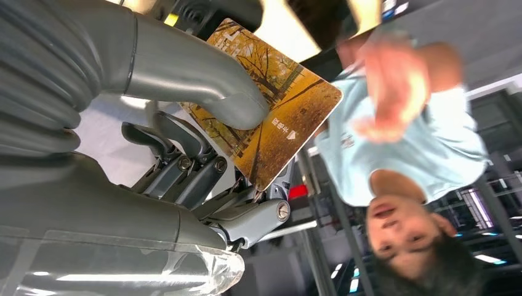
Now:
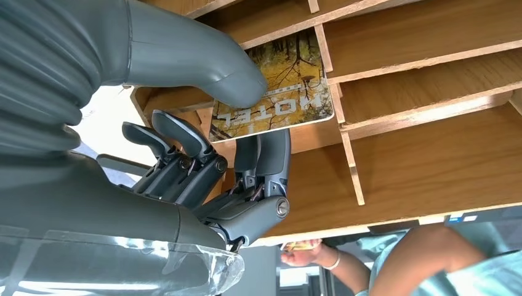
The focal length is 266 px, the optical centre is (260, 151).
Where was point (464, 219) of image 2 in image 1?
[396, 12]
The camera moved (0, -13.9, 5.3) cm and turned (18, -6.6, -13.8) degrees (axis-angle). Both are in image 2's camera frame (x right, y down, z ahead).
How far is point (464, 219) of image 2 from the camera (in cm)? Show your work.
Same point in image 1: (396, 12)
Lens distortion: small
Without the rotation = (396, 12) rotated by (-18, 6.6, 13.8) degrees = (442, 137)
Shift in y = 137 − 219 = -82 px
Pixels from centre = 137 − 151 = -14 px
Depth = (focal length × move down − pixels from centre × move ahead) / shift = (266 × (-13.9) − (-14) × 5.3) / (-82) = (-3697.4 − (-74.2)) / (-82) = -3623.2 / (-82) = 44.2 cm
